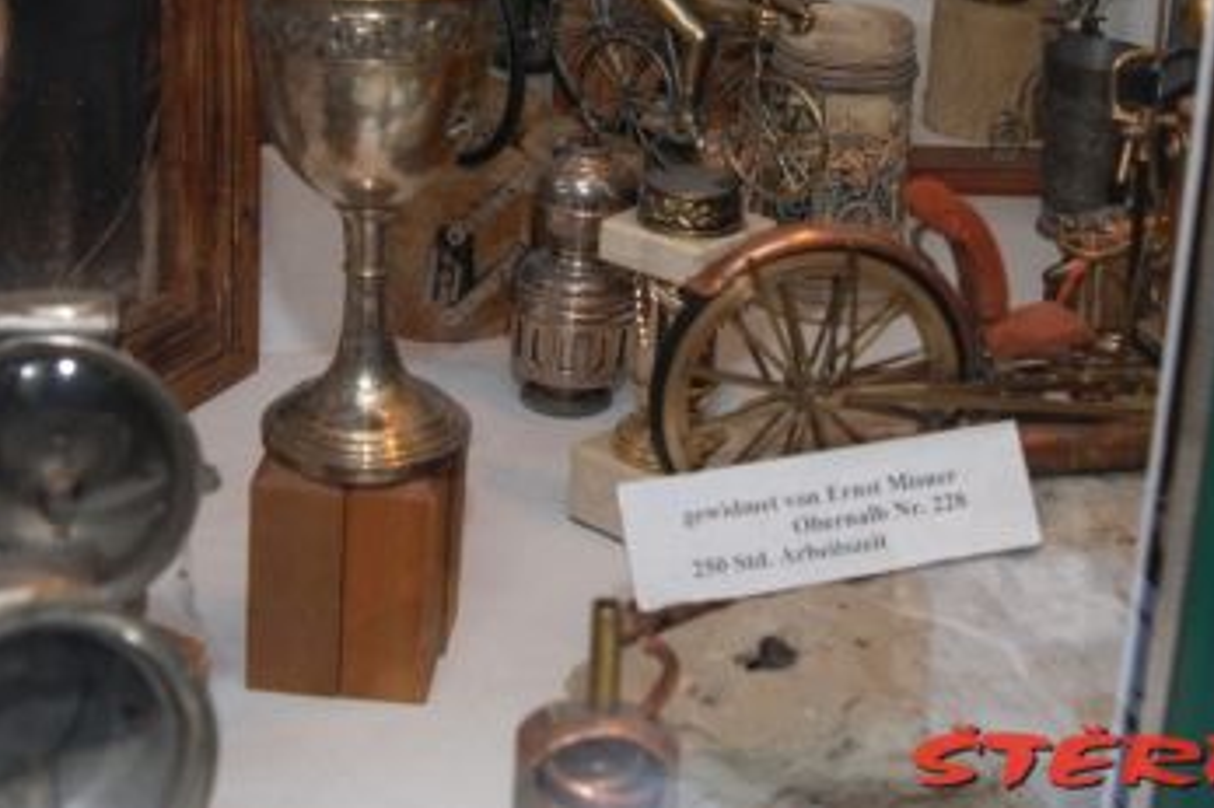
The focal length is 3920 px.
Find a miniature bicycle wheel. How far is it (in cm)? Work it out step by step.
Pixel: (806, 351)
Edges: (648, 400), (963, 302)
Apparent span = sqrt((963 - 648)^2 + (400 - 302)^2) = 330 px
Real span: about 10.7 cm
Distance = focal length * real span / apparent span = 3920 * 10.7 / 330 = 127.1 cm
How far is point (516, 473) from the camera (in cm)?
139.6
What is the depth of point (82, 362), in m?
1.094
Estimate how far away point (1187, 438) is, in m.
1.055
